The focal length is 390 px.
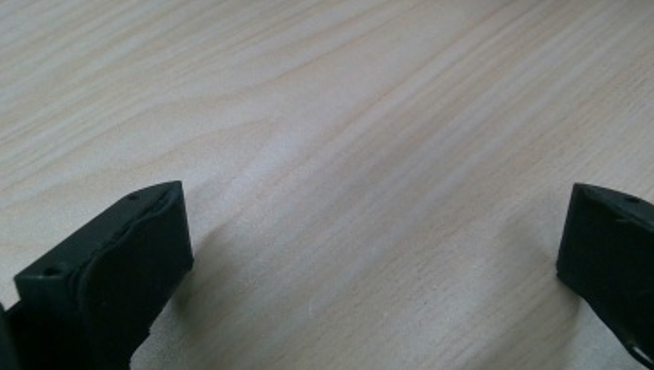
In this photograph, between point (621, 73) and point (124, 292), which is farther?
point (621, 73)

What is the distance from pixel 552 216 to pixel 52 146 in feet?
0.472

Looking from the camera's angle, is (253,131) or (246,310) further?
(253,131)

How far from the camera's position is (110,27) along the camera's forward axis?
0.136 meters

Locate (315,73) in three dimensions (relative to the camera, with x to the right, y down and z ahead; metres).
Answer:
(-0.004, -0.036, 0.124)

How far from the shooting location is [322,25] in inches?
5.22

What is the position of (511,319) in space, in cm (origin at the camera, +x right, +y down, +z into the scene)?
(4.4, 3.2, 9.0)

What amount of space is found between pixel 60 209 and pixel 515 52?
0.146 metres

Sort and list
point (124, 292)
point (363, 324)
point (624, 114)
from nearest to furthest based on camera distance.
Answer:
1. point (124, 292)
2. point (363, 324)
3. point (624, 114)

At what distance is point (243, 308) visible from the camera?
0.094 m

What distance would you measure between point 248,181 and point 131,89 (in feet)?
0.172

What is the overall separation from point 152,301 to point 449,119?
0.091 metres

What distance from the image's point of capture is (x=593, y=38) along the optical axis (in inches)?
4.98

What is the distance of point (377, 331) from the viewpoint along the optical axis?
0.296 ft

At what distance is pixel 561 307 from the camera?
0.091m

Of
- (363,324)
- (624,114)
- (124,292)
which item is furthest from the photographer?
(624,114)

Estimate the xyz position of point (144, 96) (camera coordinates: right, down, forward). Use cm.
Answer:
(-5.8, -2.8, 12.2)

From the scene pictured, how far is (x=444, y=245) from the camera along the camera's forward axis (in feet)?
0.322

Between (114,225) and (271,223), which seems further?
(271,223)

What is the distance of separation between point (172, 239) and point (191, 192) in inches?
1.20

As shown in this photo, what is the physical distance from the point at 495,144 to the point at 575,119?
0.090 feet

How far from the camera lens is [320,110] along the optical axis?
117 mm

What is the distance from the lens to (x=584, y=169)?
0.106 meters
